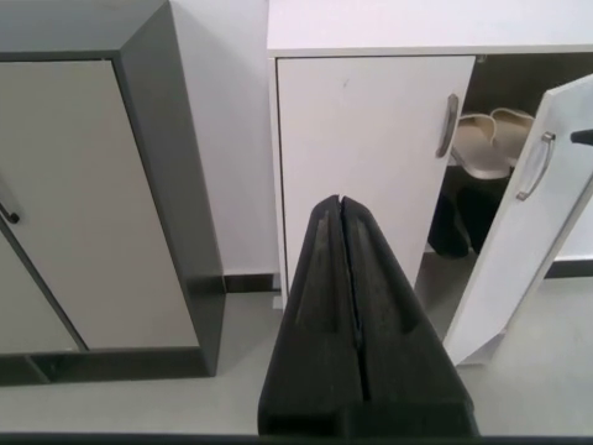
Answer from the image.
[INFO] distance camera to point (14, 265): 77.0 centimetres
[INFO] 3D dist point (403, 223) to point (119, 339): 68.9 centimetres
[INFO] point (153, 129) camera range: 64.6 centimetres
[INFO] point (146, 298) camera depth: 84.2 centimetres
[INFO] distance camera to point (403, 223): 73.2 centimetres
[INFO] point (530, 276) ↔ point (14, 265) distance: 100.4 centimetres
